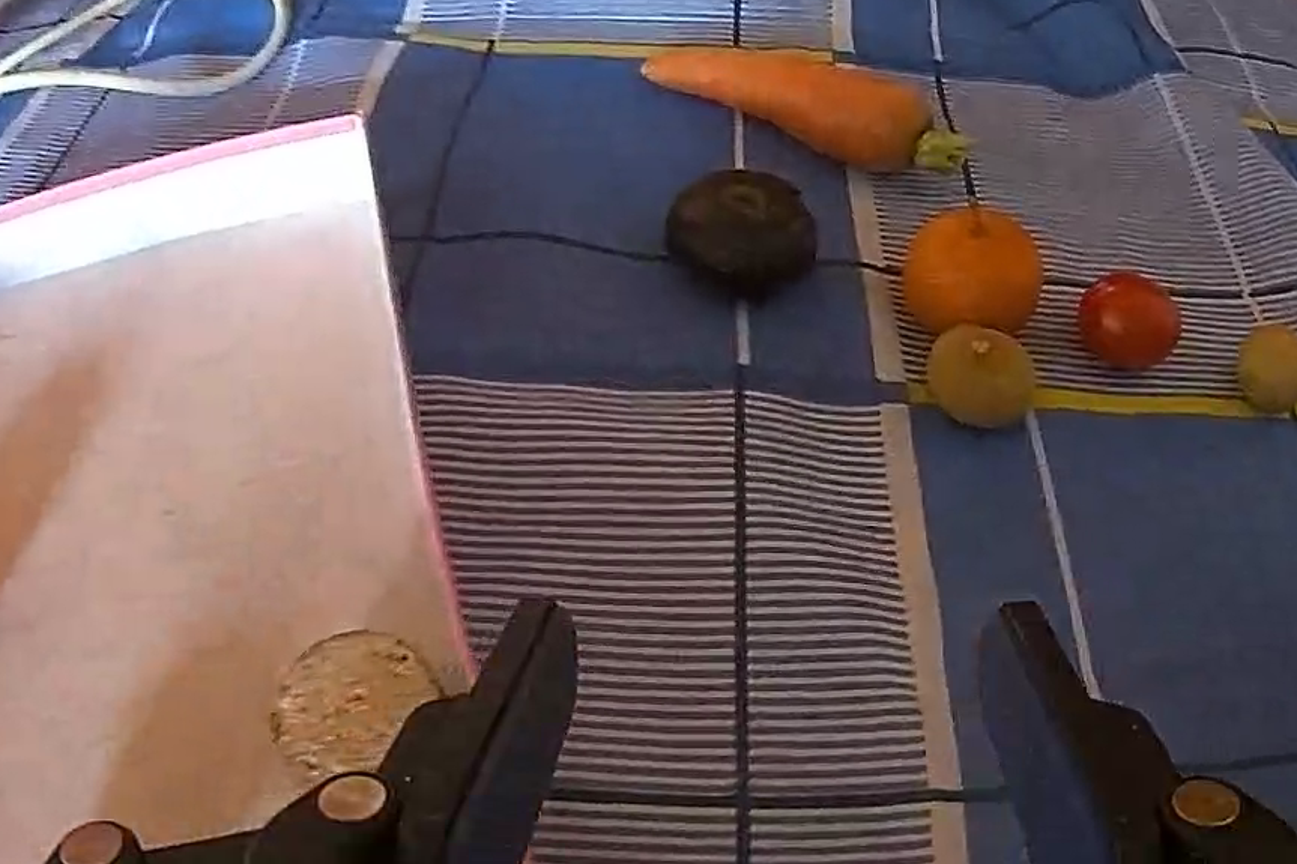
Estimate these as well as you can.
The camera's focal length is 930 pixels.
[INFO] the small orange seen at 970,268 width across: 39mm.
[INFO] the red tomato seen at 1127,322-the carrot seen at 860,117 closer to camera: The red tomato.
[INFO] the small orange seen at 970,268 observed depth: 238mm.
